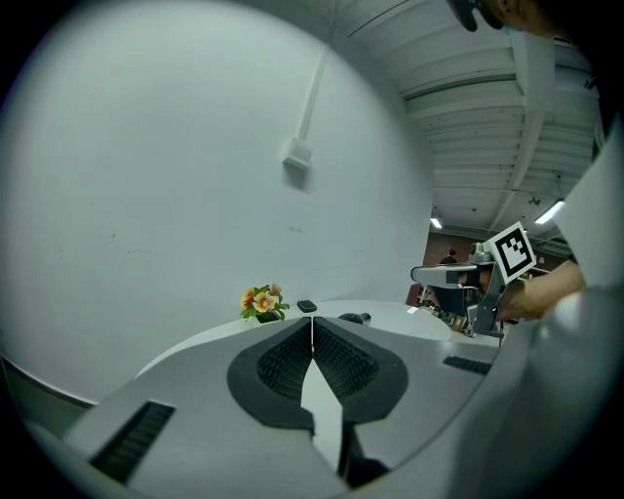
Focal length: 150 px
Depth check: which is nearer the camera, the spot at (292, 156) or the spot at (437, 183)?
A. the spot at (292, 156)
B. the spot at (437, 183)

A

Taking depth into account, what's the distance between the spot at (225, 218) and the spot at (310, 132)?
A. 88.7 cm
B. 11.3 cm
C. 44.7 cm
D. 22.5 cm

C

Say the depth of the spot at (310, 132).
A. 79.5 cm
B. 131.2 cm
C. 48.1 cm

C

Which is closest to the camera between the spot at (225, 218) and the spot at (287, 379)?
A. the spot at (225, 218)
B. the spot at (287, 379)

B

Depth of the spot at (320, 247) from the viewer?
A. 59.9 cm
B. 278.6 cm
C. 129.2 cm

A

Distance from camera to the spot at (183, 227): does it exceed 20 cm?
A. Yes
B. No

A

What's the as-the-crow-flies distance from the spot at (292, 156) to the spot at (437, 183)?
A. 607.6 cm
B. 329.5 cm

B

